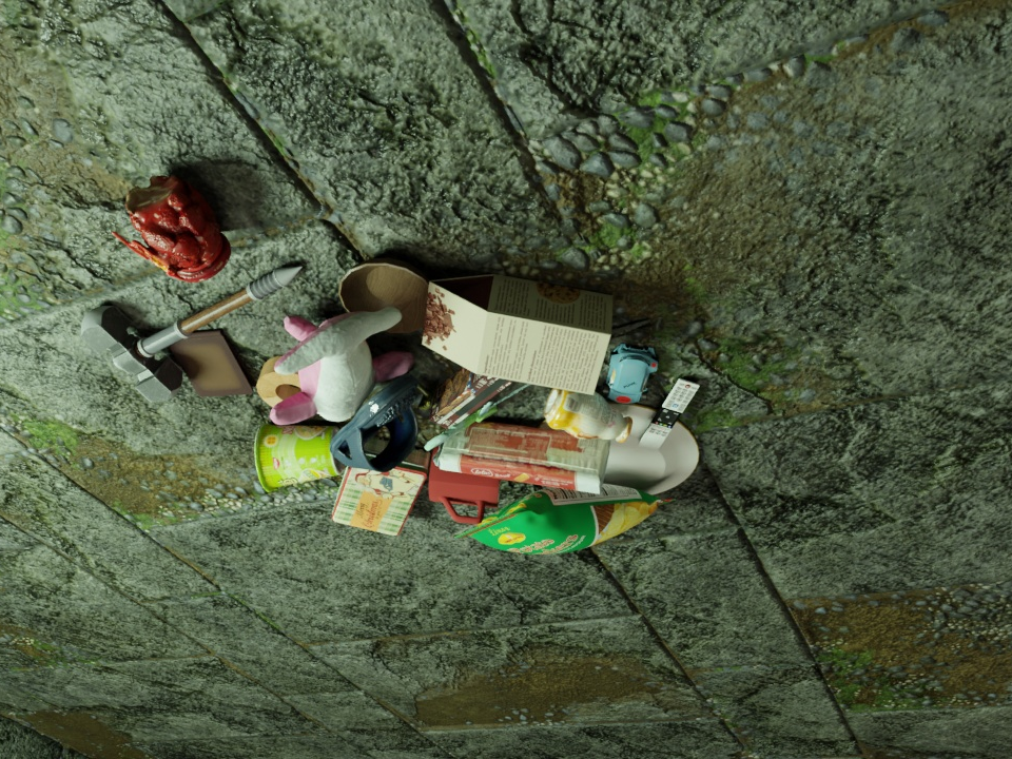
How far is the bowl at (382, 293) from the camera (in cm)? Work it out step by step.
Edges: (339, 295), (427, 295)
Real size across the line of sight ≈ 10.2 cm
Size in pixels = 427 - 339 = 88 px
Focal length ≈ 970 px
Distance from the camera = focal length * real size / size in pixels = 970 * 10.2 / 88 = 112.4 cm
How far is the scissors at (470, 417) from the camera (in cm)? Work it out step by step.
Edges: (423, 448), (527, 386)
Real size across the line of sight ≈ 15.3 cm
Size in pixels = sqrt((527 - 423)^2 + (448 - 386)^2) = 121 px
Distance from the camera = focal length * real size / size in pixels = 970 * 15.3 / 121 = 122.7 cm
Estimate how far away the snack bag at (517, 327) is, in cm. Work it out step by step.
Edges: (425, 314), (608, 345)
Real size across the line of sight ≈ 21.3 cm
Size in pixels = sqrt((608 - 425)^2 + (345 - 314)^2) = 186 px
Distance from the camera = focal length * real size / size in pixels = 970 * 21.3 / 186 = 111.1 cm
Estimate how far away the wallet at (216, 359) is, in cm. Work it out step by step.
Edges: (191, 333), (227, 396)
Real size across the line of sight ≈ 9.7 cm
Size in pixels = sqrt((227 - 191)^2 + (396 - 333)^2) = 73 px
Distance from the camera = focal length * real size / size in pixels = 970 * 9.7 / 73 = 128.9 cm
